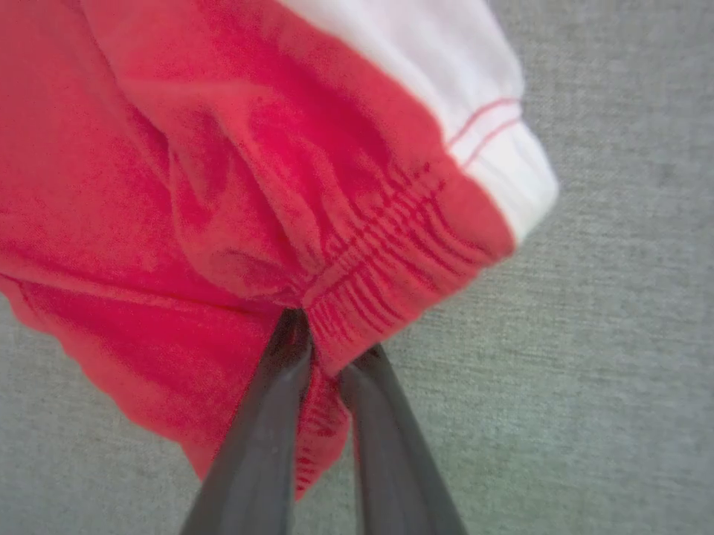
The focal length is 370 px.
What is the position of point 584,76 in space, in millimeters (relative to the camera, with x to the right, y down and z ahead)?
(59, -50, 102)

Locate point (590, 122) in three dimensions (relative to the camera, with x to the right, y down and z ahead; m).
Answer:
(0.060, -0.037, 0.101)

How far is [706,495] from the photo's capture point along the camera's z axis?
9.4 cm

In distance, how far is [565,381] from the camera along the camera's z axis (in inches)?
3.88

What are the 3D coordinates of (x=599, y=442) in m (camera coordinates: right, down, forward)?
(0.059, 0.043, 0.097)

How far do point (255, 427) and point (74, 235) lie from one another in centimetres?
10.1

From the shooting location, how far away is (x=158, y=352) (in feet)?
0.36

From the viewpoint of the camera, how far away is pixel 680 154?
99 mm

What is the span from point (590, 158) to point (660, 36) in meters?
0.04

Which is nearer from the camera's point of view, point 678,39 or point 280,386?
point 280,386

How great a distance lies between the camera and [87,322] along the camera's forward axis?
0.11m

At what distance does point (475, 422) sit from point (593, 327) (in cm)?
3.8

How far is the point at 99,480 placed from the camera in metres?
0.11

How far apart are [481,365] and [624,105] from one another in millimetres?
76

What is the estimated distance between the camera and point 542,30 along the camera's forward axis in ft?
0.34

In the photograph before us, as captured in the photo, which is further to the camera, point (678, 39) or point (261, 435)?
point (678, 39)

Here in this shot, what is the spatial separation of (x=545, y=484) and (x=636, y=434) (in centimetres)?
2.5

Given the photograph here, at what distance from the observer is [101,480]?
0.363 ft

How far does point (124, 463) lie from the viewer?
11.0 centimetres

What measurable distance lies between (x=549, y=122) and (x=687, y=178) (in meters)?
0.04

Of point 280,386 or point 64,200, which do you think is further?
point 64,200
